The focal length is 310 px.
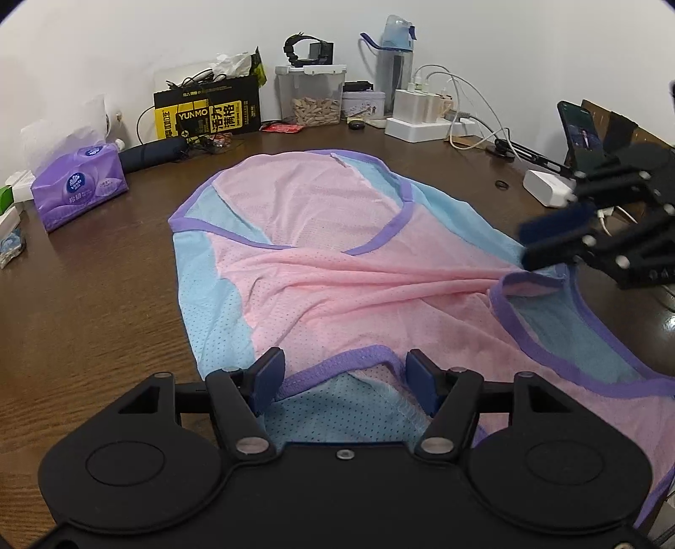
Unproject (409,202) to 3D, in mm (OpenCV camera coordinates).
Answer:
(66, -75, 304)

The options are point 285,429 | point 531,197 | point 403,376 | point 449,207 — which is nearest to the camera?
point 285,429

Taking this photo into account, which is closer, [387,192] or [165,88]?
[387,192]

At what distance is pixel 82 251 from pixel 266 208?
0.210 metres

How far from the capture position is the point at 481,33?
625mm

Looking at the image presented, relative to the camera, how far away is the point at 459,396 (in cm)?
8.0

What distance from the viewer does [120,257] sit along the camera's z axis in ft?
0.769

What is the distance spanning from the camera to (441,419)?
0.226 feet

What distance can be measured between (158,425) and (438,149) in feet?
1.734

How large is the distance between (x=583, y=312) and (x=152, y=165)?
1.919 feet

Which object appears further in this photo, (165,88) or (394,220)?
(165,88)

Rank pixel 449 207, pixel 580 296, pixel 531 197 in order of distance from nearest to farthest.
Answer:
1. pixel 580 296
2. pixel 449 207
3. pixel 531 197

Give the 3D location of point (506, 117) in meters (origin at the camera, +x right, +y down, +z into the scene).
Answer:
(0.540, -0.536, 0.847)

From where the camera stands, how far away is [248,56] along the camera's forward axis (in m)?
0.429

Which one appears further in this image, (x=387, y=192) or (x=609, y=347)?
(x=387, y=192)

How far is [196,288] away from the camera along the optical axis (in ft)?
0.668

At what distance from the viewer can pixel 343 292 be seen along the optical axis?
20.5 centimetres

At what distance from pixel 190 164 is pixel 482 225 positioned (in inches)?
15.97

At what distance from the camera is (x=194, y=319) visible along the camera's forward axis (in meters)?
0.183

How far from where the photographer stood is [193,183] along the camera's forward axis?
0.350 meters

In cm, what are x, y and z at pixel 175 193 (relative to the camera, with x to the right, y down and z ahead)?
(-20.5, -10.2, 33.0)

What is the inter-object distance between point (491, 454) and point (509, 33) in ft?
3.627

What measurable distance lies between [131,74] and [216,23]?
0.189 m
